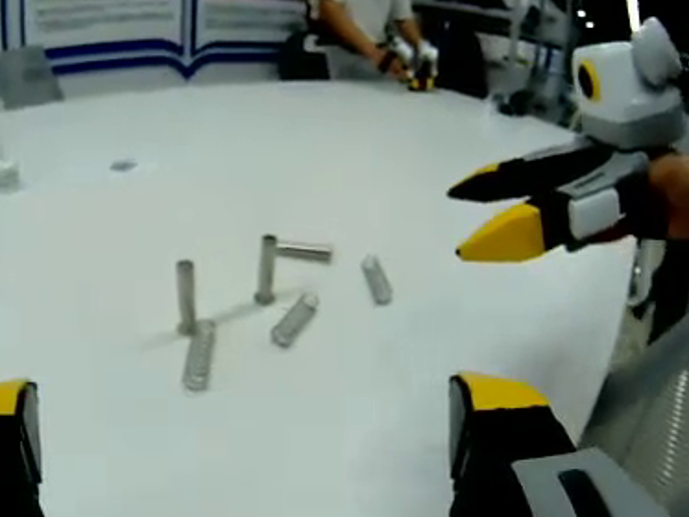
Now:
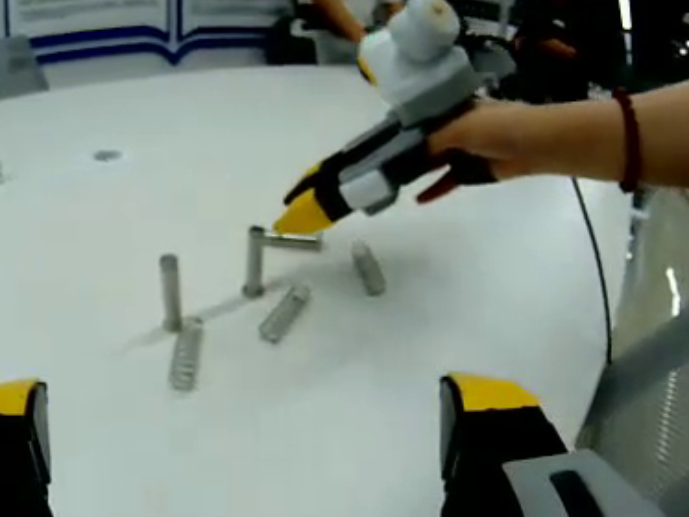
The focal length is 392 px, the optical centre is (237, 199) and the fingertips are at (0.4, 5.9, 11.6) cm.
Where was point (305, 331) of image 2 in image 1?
[315, 336]
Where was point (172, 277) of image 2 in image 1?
[188, 282]
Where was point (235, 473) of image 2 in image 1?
[244, 470]
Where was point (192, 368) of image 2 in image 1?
[206, 370]
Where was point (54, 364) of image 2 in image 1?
[62, 366]
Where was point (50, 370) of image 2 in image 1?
[55, 371]
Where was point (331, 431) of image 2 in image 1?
[340, 431]
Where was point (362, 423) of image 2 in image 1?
[371, 424]
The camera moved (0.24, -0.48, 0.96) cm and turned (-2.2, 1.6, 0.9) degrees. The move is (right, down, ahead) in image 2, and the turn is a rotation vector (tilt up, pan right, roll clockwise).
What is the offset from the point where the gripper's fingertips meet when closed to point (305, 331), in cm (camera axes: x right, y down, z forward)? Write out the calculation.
In image 1: (315, 336)
Lens distortion: too large to triangulate
Depth by eye: about 26.3 cm
Right of the camera: about 4.8 cm
Down from the camera: about 9.3 cm
Offset = (right, down, depth) - fingertips = (4.8, 9.3, 26.3) - (0.4, 5.9, 11.6) = (4.4, 3.4, 14.7) cm
Between the fingers? no
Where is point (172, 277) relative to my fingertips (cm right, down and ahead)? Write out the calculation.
In image 1: (188, 282)
Lens distortion: small
With the camera's turn undone = (188, 282) rotated by (2.2, -1.6, -0.9) degrees = (178, 268)
Disparity in y = 268 - 277 = -9 px, too small to triangulate
Depth by eye: about 23.9 cm
Right of the camera = (x - centre x) * depth / focal length = (172 - 237) * 23.9 / 392 = -4.0 cm
Down from the camera = (y - centre y) * depth / focal length = (277 - 199) * 23.9 / 392 = 4.8 cm
Offset = (right, down, depth) - fingertips = (-4.0, 4.8, 23.9) - (0.4, 5.9, 11.6) = (-4.4, -1.1, 12.3) cm
Between the fingers? no
